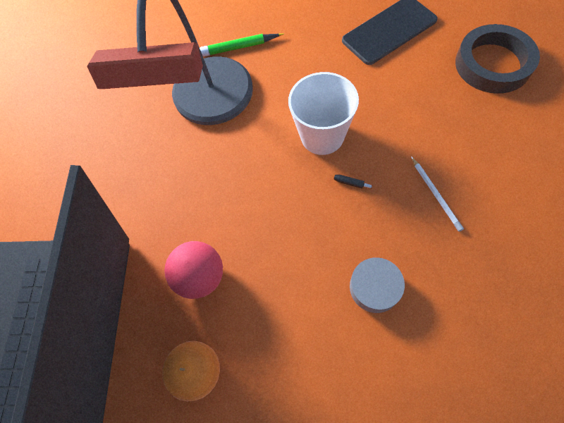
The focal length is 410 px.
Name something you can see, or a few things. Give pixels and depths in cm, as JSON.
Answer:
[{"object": "phone", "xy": [388, 30], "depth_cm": 62.9}, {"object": "plug", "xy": [352, 181], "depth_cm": 53.1}, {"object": "cup", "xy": [323, 110], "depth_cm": 56.7}, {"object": "ball", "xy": [193, 270], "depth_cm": 44.4}]

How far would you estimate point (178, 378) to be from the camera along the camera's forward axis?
1.349 ft

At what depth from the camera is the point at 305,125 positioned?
0.49 meters

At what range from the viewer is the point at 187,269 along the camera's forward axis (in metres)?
0.44

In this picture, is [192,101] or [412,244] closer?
[412,244]

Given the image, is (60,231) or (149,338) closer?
(60,231)

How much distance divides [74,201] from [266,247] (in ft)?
0.79

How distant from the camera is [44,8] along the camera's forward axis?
723mm

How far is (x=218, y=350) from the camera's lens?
1.546 feet

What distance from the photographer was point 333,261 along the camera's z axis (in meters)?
0.50

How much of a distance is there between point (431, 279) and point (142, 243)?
36.4cm

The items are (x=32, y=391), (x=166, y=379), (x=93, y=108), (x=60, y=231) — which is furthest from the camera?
(x=93, y=108)

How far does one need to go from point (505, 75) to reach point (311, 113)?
27.2cm

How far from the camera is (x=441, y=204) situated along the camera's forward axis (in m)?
0.52

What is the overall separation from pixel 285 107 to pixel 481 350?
402mm

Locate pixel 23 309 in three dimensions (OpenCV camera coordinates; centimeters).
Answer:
(-31.4, 11.9, 49.6)

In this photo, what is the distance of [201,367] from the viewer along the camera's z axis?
416 millimetres

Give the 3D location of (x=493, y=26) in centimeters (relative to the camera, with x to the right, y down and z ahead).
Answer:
(30.9, -27.0, 59.6)
